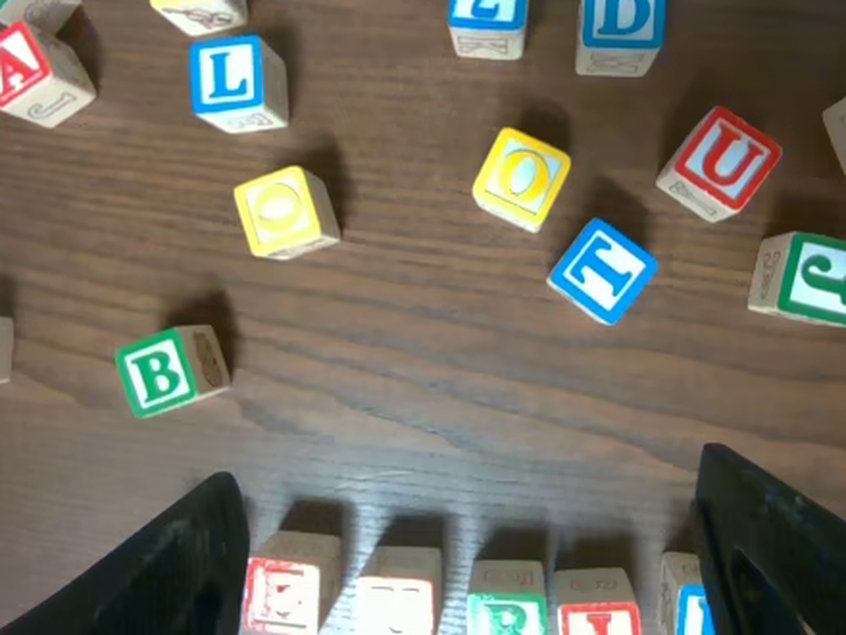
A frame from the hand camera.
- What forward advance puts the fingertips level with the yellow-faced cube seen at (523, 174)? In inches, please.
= 6.5
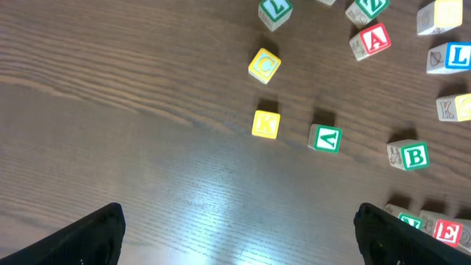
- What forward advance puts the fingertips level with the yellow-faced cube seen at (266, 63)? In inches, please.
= 8.7
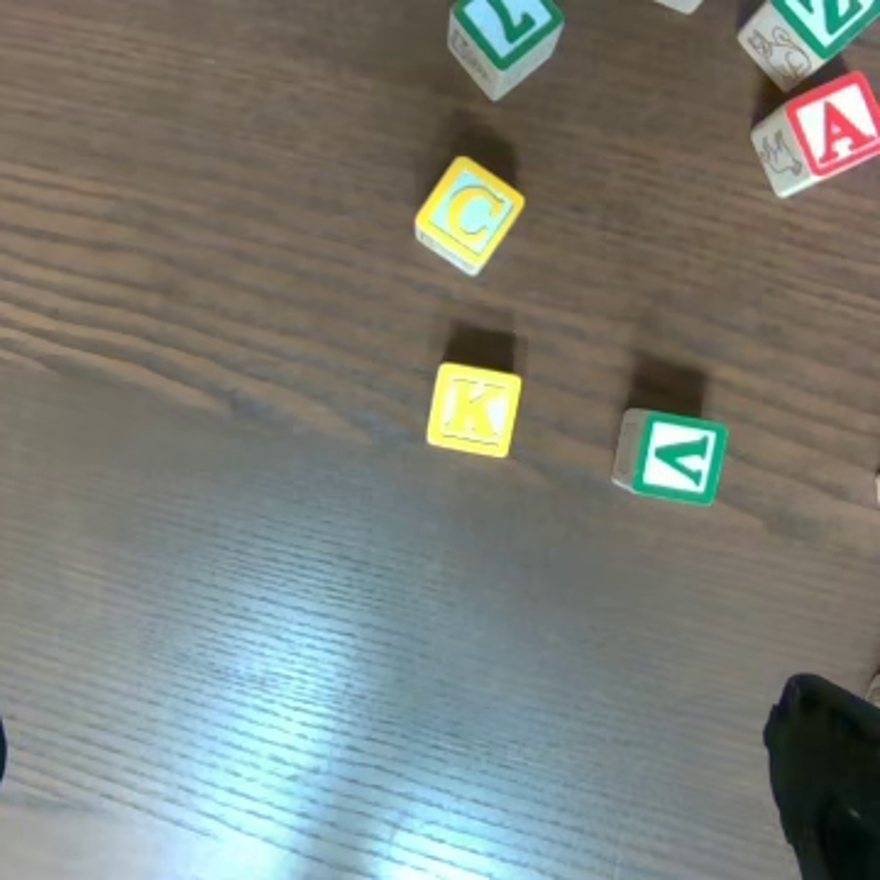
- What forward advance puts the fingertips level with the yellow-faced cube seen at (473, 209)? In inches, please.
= 8.7
